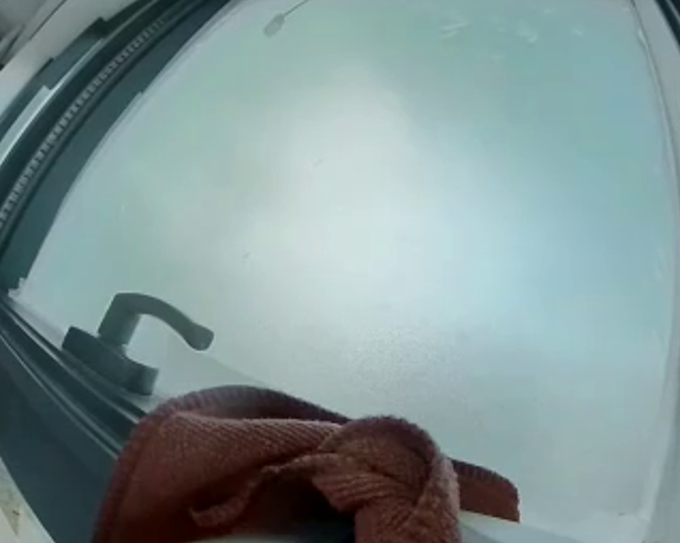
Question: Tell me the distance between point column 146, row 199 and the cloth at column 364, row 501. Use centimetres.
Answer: 39.9 cm

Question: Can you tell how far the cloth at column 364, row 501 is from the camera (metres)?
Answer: 0.063 m

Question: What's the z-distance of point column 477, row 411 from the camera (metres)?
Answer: 0.151 m

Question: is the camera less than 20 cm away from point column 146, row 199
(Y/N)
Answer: N

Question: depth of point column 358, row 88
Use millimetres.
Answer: 328 mm

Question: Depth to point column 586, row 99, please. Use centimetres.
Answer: 24.0 cm

